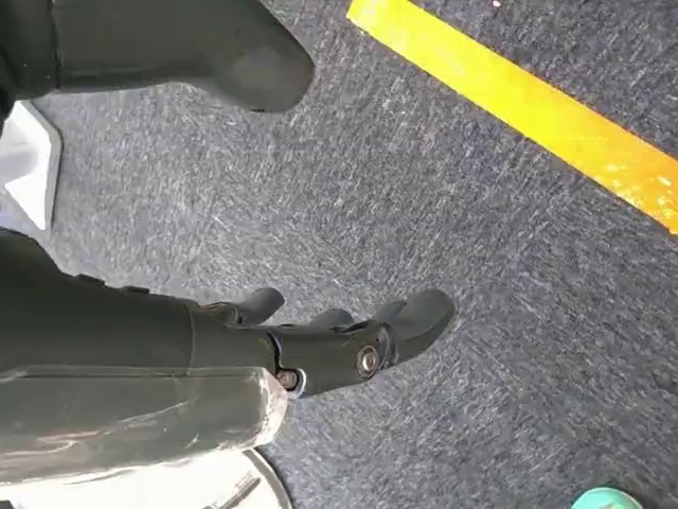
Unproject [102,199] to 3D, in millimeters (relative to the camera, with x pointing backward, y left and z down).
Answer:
(-1061, 559, -129)

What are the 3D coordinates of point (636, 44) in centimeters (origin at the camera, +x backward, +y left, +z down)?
(-47.1, -30.1, -21.3)

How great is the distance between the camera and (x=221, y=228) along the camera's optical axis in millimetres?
874

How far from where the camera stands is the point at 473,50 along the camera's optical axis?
55.1 centimetres

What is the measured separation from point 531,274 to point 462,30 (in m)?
0.312

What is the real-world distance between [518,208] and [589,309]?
15.0 cm

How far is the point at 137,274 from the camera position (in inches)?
42.35

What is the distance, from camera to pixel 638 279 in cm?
53.0

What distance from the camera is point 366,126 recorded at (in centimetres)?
65.4

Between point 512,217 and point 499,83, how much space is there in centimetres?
16.4

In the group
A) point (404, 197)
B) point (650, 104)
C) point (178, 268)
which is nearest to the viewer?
point (650, 104)

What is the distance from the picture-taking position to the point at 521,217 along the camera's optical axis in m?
0.579

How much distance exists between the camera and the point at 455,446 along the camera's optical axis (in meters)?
0.735

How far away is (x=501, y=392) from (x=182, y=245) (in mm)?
668

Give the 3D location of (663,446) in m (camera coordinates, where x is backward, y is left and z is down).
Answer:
(-0.570, -0.400, 0.238)

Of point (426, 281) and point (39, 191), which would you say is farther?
point (39, 191)

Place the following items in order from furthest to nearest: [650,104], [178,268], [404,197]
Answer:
[178,268] → [404,197] → [650,104]

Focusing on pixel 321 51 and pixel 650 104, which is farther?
pixel 321 51

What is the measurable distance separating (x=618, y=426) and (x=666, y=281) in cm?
20.5

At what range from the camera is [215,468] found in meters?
1.105

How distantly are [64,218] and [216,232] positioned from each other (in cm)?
57.1

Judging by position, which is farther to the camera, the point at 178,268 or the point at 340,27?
the point at 178,268

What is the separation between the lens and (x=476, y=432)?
0.706 metres
